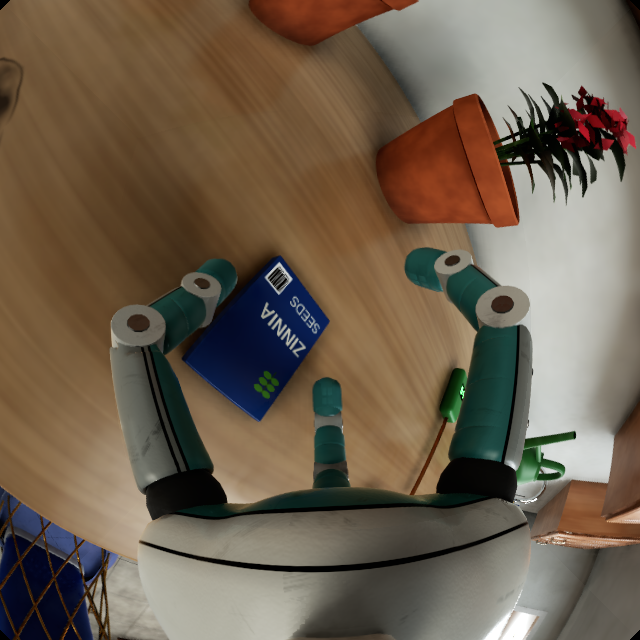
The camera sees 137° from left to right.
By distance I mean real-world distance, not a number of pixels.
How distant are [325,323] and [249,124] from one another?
155 millimetres

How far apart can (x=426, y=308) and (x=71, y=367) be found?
34.2 centimetres

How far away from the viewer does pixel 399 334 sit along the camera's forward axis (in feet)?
0.894

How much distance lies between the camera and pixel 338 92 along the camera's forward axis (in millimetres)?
211

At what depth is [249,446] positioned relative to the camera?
0.516 ft

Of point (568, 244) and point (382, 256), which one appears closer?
point (382, 256)

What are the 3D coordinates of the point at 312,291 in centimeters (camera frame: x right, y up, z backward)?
(-0.5, 2.0, -19.2)

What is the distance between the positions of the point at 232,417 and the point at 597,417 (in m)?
1.118

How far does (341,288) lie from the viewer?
0.696ft

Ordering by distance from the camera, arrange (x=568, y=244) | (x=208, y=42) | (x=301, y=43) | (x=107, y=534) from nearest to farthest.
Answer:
(x=107, y=534) < (x=208, y=42) < (x=301, y=43) < (x=568, y=244)

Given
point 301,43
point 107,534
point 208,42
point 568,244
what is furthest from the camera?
point 568,244

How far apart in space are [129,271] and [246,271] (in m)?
0.070

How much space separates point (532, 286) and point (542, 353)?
23.6 centimetres

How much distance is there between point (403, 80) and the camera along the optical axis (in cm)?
30.2

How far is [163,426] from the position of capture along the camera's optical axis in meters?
0.049

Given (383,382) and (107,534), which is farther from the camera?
(383,382)

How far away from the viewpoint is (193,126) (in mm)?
124

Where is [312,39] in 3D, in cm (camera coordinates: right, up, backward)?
(-0.8, 29.1, -16.9)

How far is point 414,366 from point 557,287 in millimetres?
423

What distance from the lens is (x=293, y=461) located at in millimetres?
181

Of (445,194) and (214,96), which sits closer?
(214,96)

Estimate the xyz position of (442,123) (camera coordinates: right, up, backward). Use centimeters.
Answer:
(10.8, 17.3, -17.5)

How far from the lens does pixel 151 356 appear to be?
0.198ft
